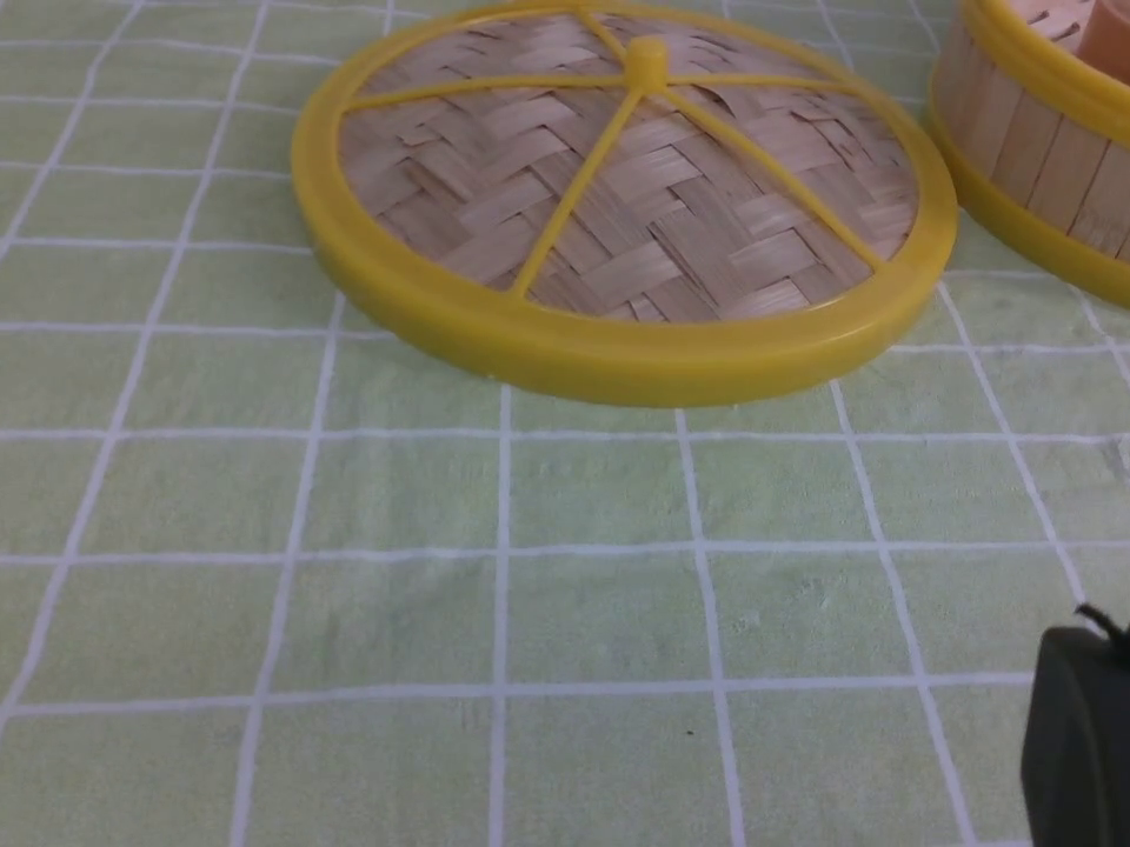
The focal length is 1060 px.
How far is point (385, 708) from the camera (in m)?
0.225
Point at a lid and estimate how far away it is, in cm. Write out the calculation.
Position in the image: (622, 168)
Opposite edges: (296, 169), (952, 238)
Apparent size = √((952 - 296)² + (238 - 169)²) = 660 px
Real size ≈ 21.1 cm
Distance = focal length × real size / apparent size = 1060 × 21.1 / 660 = 33.9 cm
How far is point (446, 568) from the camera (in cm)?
25.2
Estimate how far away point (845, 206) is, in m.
0.345
